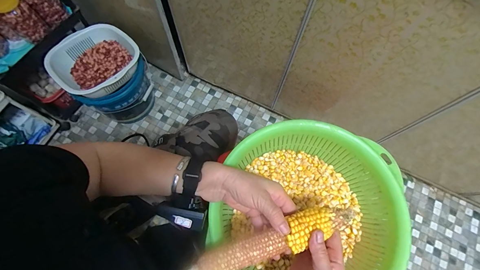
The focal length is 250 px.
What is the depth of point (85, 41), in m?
0.799
